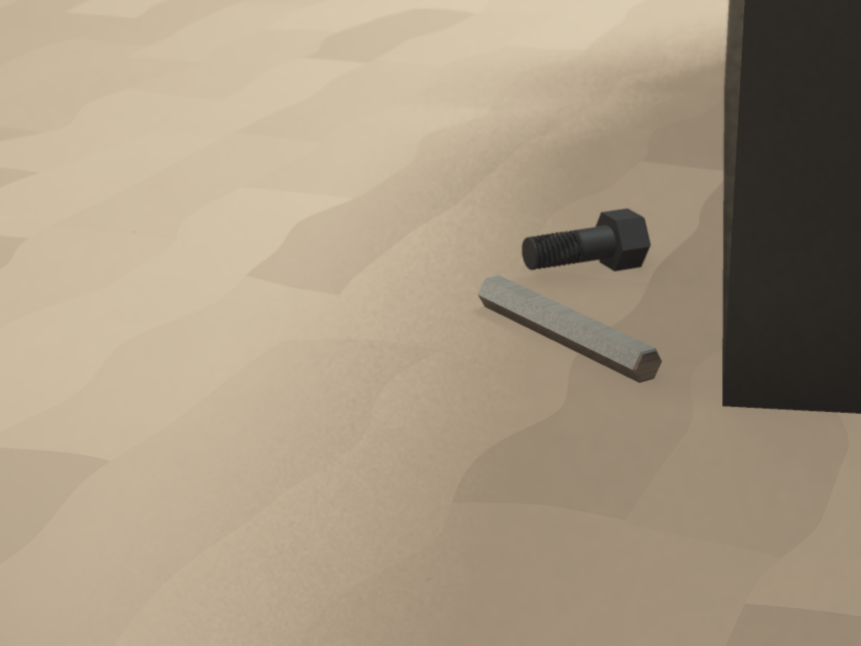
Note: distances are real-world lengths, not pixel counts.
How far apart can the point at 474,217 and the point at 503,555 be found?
18.1cm

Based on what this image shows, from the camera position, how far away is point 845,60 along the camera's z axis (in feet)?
1.094

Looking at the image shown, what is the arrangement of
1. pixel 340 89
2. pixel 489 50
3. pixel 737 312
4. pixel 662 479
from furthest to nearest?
pixel 489 50 > pixel 340 89 > pixel 737 312 > pixel 662 479

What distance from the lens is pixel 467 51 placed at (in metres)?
0.651

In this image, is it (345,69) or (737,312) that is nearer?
(737,312)

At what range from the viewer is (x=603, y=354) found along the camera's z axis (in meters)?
0.377

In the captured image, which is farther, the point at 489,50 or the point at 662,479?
the point at 489,50

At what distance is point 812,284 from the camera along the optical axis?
0.349 meters

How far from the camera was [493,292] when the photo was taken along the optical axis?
40.7 centimetres

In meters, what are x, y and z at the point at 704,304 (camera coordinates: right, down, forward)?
(0.061, -0.004, 0.414)

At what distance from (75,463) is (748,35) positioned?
144 millimetres

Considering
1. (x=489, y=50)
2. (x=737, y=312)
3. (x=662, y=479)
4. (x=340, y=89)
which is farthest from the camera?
(x=489, y=50)

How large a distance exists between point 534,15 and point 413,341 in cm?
34.0

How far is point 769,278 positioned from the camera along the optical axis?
350 mm

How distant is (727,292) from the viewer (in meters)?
0.359

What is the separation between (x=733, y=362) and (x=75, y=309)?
5.81 inches

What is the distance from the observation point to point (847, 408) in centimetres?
35.7

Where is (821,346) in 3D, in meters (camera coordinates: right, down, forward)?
(0.074, 0.004, 0.353)

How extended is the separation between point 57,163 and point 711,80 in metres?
0.218

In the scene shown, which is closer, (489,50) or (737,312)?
(737,312)

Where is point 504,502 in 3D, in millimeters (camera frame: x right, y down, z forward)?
(13, 31, 323)

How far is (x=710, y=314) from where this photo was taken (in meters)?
0.408
